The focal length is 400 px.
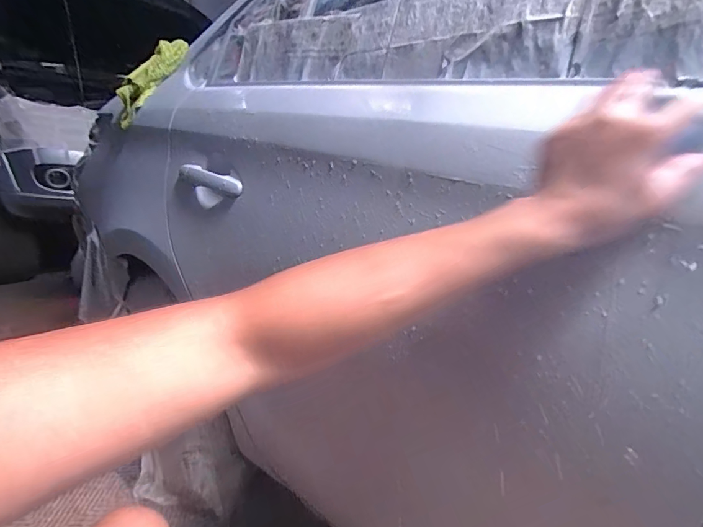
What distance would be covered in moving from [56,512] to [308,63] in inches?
45.93

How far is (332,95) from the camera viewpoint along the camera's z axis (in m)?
0.602

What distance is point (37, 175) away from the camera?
5.838ft

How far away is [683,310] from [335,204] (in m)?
0.394

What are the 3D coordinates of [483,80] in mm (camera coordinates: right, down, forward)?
(159, -220, 476)

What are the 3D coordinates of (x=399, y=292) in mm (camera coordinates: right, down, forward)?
(34, 20, 277)

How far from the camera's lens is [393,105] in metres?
0.520

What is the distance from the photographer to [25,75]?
6.700 ft

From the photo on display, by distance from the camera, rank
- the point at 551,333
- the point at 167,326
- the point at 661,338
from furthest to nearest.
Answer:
the point at 551,333 → the point at 661,338 → the point at 167,326

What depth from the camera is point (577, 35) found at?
0.418m

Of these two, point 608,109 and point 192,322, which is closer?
point 192,322

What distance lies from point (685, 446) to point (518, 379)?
137 mm

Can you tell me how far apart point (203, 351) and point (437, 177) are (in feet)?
1.061

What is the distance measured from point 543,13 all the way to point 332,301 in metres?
0.417

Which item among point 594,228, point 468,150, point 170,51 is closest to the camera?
point 594,228

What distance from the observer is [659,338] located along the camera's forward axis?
33.2 cm

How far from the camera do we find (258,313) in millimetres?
260

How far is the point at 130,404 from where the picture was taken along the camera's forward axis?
203mm

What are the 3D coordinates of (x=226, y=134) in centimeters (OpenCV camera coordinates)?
(-23.0, -23.7, 72.9)

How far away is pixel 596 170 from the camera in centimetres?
27.8

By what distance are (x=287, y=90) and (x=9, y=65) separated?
84.96 inches

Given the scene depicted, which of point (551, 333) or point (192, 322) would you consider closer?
point (192, 322)

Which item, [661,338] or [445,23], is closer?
[661,338]
